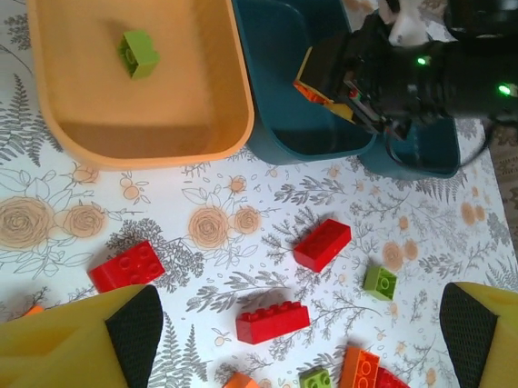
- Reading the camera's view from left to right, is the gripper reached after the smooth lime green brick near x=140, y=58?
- Yes.
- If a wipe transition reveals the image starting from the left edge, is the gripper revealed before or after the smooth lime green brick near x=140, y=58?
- After.
